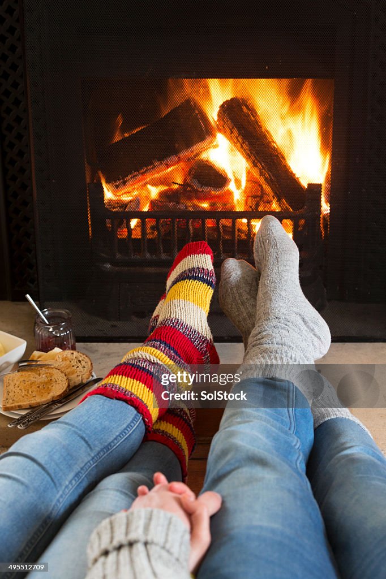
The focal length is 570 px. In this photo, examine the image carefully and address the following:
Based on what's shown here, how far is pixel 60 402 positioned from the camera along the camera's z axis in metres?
1.00

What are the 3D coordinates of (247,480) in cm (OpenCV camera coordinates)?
(5, 19, 56)

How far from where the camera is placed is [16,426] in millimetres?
947

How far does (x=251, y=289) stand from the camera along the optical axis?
124 cm

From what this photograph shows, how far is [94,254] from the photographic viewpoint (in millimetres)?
1507

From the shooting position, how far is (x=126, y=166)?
1.45m

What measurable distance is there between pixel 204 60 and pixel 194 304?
2.00 feet

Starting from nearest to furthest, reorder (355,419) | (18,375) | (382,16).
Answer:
(355,419) < (18,375) < (382,16)

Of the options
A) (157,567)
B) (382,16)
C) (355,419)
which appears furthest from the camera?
(382,16)

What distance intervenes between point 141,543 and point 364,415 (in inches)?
35.0

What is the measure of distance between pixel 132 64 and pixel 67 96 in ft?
0.57

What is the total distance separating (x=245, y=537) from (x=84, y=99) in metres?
1.17

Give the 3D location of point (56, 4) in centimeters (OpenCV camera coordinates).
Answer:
(-31, -66, 132)

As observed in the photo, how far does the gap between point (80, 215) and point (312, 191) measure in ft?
1.96

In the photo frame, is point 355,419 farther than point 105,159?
No

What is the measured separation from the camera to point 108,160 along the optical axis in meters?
1.44

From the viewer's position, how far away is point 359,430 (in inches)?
30.7

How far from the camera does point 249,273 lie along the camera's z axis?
128 centimetres

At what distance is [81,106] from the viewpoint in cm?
140

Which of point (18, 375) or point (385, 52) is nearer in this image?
point (18, 375)

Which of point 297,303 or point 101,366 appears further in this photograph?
point 101,366

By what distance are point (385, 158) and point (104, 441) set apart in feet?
3.39

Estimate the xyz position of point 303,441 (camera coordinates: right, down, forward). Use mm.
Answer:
(139, 192, 720)
